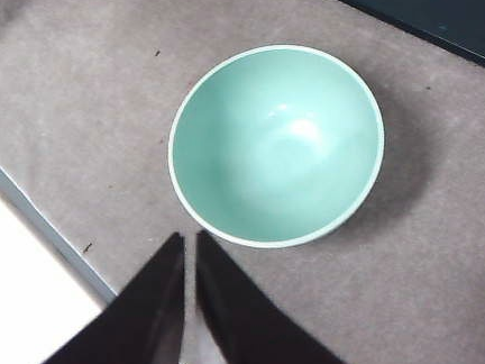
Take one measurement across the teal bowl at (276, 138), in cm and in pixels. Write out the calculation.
Actual span ≈ 12.1 cm
Edges: (168, 146), (383, 146)
Span in the image = 383 - 168 = 215 px
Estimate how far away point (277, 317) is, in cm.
8.2
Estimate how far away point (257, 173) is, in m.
0.333
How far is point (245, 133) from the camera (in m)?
0.340
